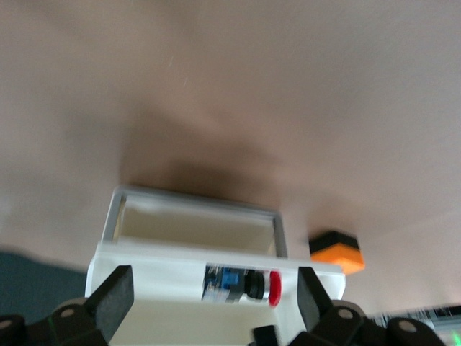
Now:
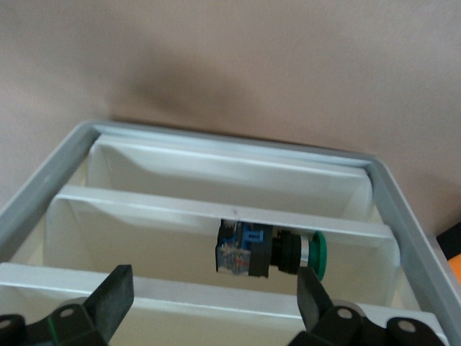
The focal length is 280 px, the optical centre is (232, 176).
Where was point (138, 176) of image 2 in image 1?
[146, 218]
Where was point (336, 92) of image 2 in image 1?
[261, 190]
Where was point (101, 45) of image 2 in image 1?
[135, 159]
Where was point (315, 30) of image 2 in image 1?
[253, 170]
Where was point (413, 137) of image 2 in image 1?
[297, 207]
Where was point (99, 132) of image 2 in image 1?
[126, 198]
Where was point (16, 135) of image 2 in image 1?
[59, 186]
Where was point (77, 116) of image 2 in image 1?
[108, 183]
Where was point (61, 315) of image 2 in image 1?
on the gripper
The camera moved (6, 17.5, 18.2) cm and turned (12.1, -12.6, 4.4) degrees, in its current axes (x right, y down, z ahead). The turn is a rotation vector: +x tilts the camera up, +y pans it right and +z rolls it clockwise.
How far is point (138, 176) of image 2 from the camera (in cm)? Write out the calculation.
Same point in image 1: (146, 218)
Lens distortion: small
With the camera's turn undone = (146, 218) rotated by (-12.1, 12.6, -4.4) degrees = (213, 283)
Disparity in y = 283 - 176 = 107 px
Pixels from centre = 283 - 176 = 107 px
Depth = (focal length · move down - pixels from centre · move ahead) / disparity = (280 · 17.5 - 107 · 18.2) / 107 = (4900 - 1947.4) / 107 = 2952.6 / 107 = 27.6 cm
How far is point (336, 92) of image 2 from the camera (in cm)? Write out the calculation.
Same point in image 1: (261, 190)
Lens distortion: small
With the camera's turn undone = (261, 190) rotated by (-12.1, 12.6, -4.4) degrees = (332, 248)
Disparity in y = 248 - 92 = 156 px
Pixels from centre = 248 - 176 = 72 px
Depth = (focal length · move down - pixels from centre · move ahead) / disparity = (280 · 17.5 - 72 · 18.2) / 156 = (4900 - 1310.4) / 156 = 3589.6 / 156 = 23.0 cm
